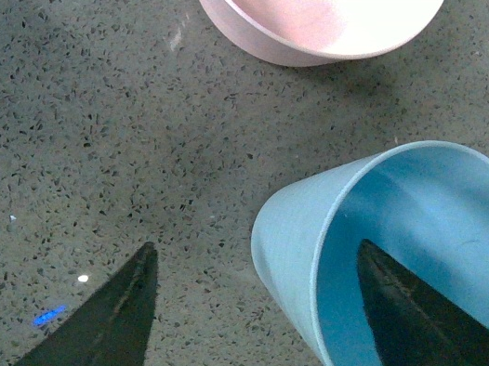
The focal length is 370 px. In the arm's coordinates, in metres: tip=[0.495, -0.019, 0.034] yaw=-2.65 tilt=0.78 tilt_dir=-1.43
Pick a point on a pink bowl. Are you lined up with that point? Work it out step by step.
Pink bowl: pixel (298, 3)
Where the gripper would land if it went straight down: (192, 246)
Offset right in the picture ≈ 0.045 m
Offset up in the picture ≈ 0.121 m
Picture right, in the arm's axes = (cos(yaw), sin(yaw)) = (cos(-2.65), sin(-2.65)) = (-0.882, -0.472)
Picture up, in the arm's axes = (-sin(yaw), cos(yaw)) = (0.472, -0.882)
Move = offset right × picture right + offset up × picture up = 0.045 × (-0.882, -0.472) + 0.121 × (0.472, -0.882) = (0.017, -0.128) m
Goal = tip + move = (0.495, -0.019) + (0.017, -0.128) = (0.512, -0.147) m
Distance to move = √(0.017² + (-0.128)²) = 0.129 m
Lined up (within 0.02 m)? 0.129 ≥ 0.02, so no
